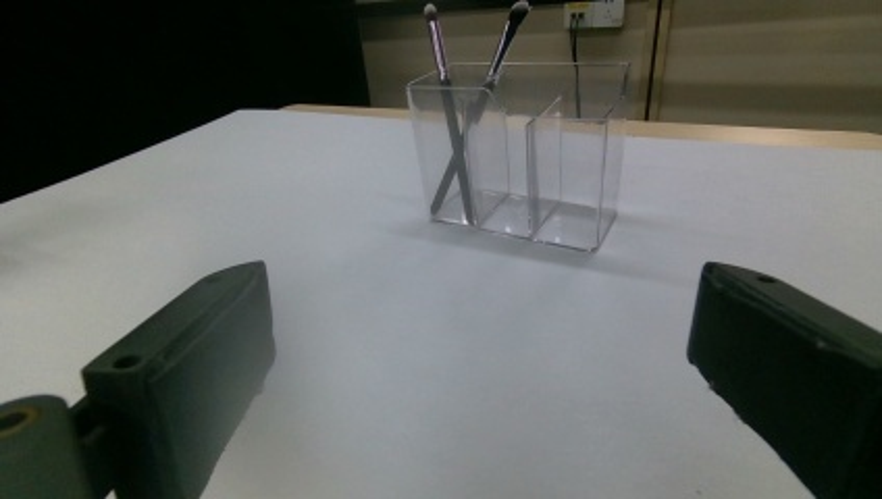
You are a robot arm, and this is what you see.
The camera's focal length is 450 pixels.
Q1. Does the organizer measure less than 30 cm from side to side? Yes or no?
A1. yes

Q2. What depth does the camera see the organizer at?
A2. around 26.6 cm

